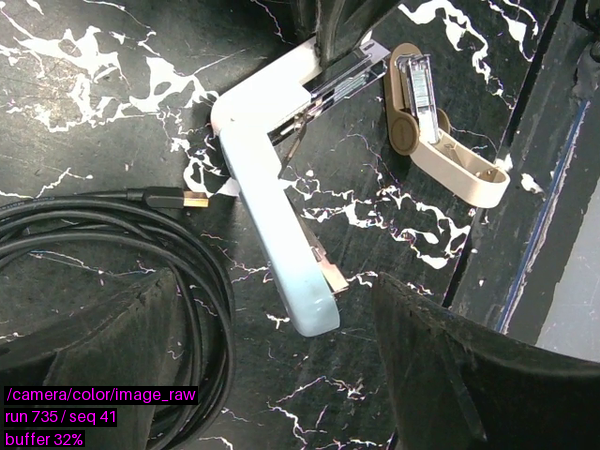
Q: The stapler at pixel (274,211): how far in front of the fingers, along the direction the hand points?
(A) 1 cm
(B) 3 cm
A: (B) 3 cm
